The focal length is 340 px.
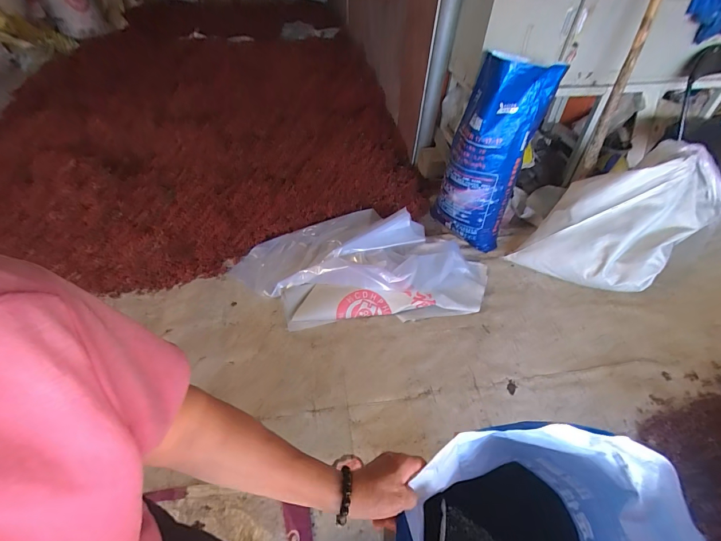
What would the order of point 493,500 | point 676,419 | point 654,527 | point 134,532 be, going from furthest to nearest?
point 676,419 > point 493,500 > point 654,527 > point 134,532

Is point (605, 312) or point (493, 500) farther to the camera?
point (605, 312)

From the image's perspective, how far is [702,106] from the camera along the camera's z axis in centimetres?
182.2

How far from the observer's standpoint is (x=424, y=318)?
149.6cm

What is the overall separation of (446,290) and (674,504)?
42.66 inches

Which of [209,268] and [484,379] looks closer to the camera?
[484,379]

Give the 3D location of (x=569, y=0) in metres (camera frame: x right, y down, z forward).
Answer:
(0.820, -1.056, 1.335)

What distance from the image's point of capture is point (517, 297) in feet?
5.151

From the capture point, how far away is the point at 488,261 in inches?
67.83

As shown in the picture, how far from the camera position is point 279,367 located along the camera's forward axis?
1387mm

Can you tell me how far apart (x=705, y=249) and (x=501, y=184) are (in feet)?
3.518

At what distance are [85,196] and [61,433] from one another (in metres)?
1.989

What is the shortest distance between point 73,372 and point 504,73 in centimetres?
157.9

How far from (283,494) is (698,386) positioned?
64.61 inches

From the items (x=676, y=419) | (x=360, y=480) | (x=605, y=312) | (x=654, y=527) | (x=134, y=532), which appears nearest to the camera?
(x=134, y=532)

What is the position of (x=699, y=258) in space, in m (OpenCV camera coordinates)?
(1.584, -0.058, 1.594)

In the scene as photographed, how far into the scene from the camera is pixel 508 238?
72.26 inches

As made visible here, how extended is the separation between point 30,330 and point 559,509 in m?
0.983

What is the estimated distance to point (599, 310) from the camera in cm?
152.4

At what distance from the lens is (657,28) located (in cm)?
153.3

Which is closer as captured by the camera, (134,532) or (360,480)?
(134,532)

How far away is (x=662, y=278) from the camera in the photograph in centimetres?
156.7

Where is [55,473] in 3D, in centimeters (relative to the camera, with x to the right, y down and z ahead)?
(-16.0, 10.6, 17.9)
